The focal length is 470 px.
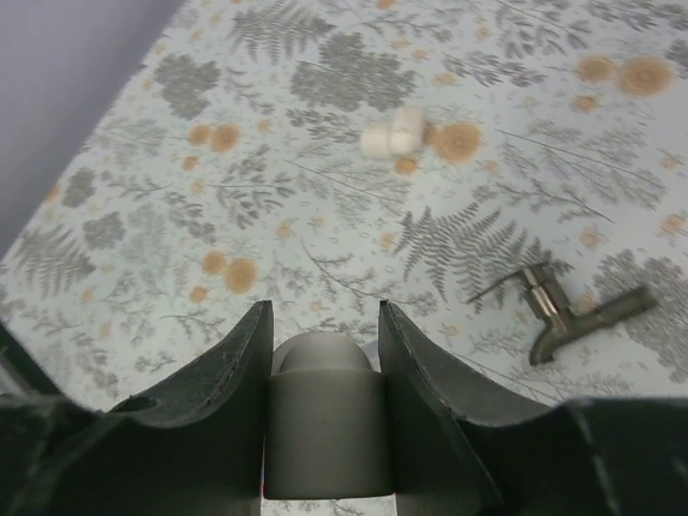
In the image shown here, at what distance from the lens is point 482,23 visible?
1.650 feet

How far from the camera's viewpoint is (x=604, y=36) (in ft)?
1.49

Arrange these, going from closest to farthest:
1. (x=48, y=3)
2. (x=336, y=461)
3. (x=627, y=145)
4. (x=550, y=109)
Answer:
1. (x=336, y=461)
2. (x=627, y=145)
3. (x=550, y=109)
4. (x=48, y=3)

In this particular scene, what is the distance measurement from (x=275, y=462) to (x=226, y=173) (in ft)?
1.59

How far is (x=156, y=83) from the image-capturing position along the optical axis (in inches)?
25.34

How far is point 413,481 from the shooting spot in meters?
0.09

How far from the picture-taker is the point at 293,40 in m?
0.58

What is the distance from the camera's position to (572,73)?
17.89 inches

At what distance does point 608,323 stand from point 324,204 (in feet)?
0.93

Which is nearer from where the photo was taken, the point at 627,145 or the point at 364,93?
the point at 627,145

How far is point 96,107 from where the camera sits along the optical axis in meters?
0.71

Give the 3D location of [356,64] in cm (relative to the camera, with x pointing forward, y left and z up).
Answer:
(54.1, -1.4, 22.3)

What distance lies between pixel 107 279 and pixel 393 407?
1.795 feet

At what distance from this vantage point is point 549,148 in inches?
17.34

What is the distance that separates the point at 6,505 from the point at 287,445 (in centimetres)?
8.8

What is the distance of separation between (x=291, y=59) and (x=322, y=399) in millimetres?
543

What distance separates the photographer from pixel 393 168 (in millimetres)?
487

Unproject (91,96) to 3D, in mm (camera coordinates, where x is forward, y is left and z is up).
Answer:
(698, 382, 244)

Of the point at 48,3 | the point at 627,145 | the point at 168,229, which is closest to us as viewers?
the point at 627,145

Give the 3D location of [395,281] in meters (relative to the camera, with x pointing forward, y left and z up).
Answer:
(0.451, -0.049, -0.022)

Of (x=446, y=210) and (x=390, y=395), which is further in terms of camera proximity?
(x=446, y=210)

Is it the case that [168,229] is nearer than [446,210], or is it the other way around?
[446,210]

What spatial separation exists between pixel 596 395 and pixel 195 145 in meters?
0.51
